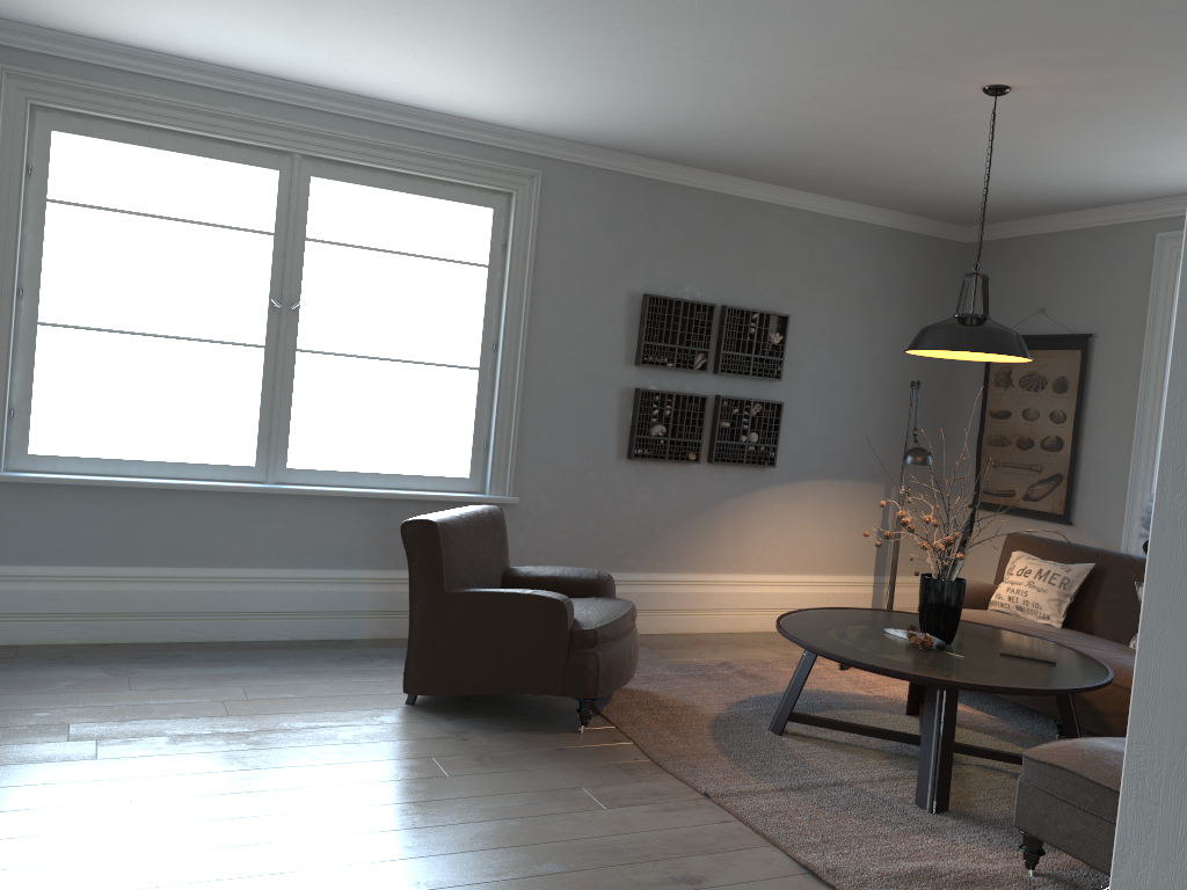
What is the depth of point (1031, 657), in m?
4.07
